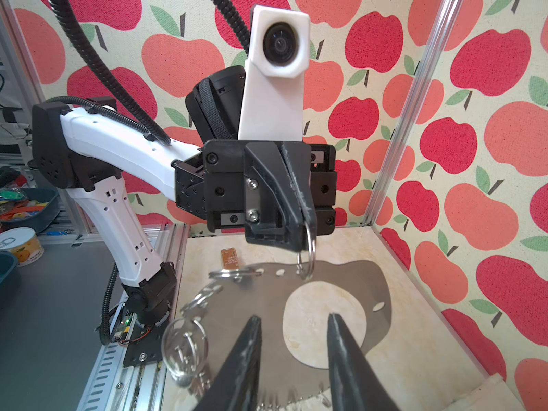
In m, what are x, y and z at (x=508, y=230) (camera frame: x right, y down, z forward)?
(0.554, 0.055, 0.496)

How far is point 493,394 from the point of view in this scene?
1.408 ft

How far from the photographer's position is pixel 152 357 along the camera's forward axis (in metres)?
0.506

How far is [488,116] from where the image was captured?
1.728 ft

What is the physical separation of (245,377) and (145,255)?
0.468 meters

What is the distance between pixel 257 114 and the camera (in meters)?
0.163

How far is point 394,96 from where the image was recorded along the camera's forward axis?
2.362ft

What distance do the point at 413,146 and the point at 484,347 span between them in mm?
572

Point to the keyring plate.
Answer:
[246,302]

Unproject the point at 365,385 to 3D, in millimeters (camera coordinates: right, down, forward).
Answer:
(25, 46, 62)

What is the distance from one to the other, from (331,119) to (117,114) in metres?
0.585

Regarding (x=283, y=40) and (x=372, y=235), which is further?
(x=372, y=235)

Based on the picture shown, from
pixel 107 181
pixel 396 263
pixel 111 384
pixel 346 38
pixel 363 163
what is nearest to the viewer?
pixel 107 181

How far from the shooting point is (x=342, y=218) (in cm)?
97.3

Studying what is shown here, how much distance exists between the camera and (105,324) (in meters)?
0.521

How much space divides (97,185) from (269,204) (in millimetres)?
350

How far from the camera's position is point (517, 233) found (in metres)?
0.480

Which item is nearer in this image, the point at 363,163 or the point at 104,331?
the point at 104,331
